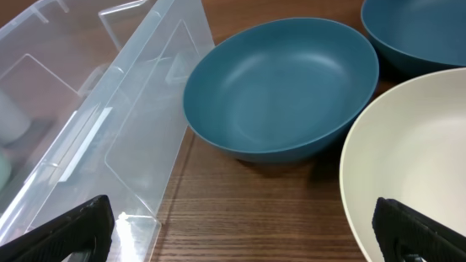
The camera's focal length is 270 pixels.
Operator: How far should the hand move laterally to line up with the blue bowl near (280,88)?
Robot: 0.035 m to the right.
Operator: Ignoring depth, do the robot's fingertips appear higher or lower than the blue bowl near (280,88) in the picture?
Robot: Lower.
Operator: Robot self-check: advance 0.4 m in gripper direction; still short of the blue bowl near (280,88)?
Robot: No.
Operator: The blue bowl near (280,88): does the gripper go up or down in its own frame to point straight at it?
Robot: Down.
